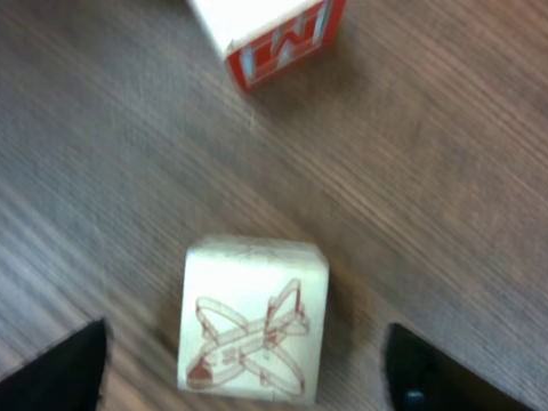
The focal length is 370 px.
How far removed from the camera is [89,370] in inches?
3.13

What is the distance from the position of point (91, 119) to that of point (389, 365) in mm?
105

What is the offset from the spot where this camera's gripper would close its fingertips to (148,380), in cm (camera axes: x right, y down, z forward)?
(-3.1, 1.8, 1.4)

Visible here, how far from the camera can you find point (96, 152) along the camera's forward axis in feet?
0.348

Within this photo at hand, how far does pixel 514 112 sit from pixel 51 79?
131 mm

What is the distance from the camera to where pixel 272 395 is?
78 millimetres

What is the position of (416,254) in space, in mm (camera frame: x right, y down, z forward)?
(39, 13, 105)

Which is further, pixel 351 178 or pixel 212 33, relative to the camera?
pixel 351 178

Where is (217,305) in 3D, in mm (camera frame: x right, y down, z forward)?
(-12, 21, 77)

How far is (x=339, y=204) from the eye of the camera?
105 millimetres

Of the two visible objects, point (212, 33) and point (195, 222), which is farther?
point (195, 222)

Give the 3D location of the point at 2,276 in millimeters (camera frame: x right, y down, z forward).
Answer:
(-85, 22, 109)

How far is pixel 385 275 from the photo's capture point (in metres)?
0.106

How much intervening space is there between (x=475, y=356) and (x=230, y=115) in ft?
0.315

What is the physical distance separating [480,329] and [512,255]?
22mm

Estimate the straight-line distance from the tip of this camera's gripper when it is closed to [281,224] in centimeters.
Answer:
3.3

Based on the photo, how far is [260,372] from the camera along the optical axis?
7.7 centimetres

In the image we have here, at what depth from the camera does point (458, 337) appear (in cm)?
10.6

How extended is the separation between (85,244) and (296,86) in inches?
3.06

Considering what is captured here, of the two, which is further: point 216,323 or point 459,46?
point 459,46

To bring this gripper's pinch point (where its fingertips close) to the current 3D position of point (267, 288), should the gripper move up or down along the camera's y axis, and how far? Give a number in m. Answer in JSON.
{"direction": "up", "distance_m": 0.017}

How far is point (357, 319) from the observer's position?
0.349ft

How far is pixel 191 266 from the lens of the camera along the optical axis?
3.02 inches

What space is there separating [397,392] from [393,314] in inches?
0.91

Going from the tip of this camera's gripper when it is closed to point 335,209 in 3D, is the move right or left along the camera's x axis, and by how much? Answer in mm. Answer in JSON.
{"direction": "right", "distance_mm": 24}
